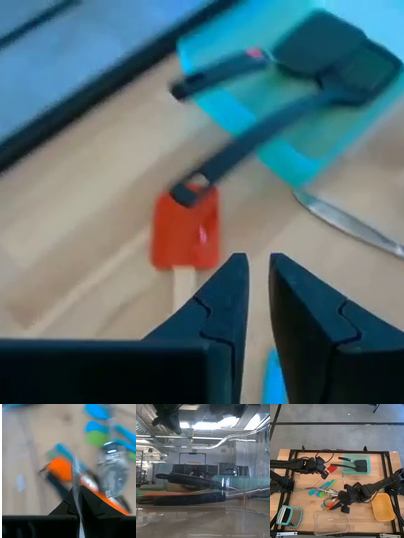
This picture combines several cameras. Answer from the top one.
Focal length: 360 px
The red spatula at (185, 230) right of the gripper? Return a boolean. false
fingertips to the red spatula at (185, 230), forward component along the gripper's pointing direction only in centimetres? 21.5cm
